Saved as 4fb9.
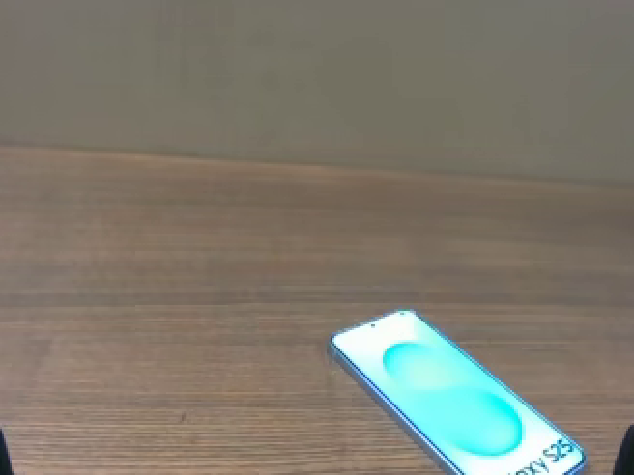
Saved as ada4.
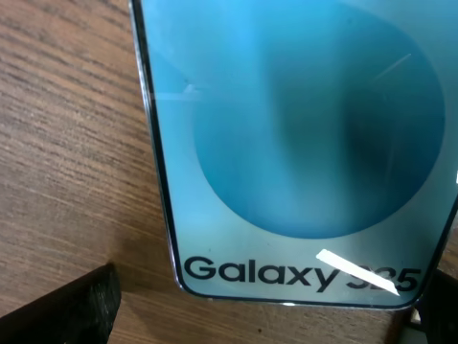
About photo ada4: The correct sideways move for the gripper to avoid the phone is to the left.
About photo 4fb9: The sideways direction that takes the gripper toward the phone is right.
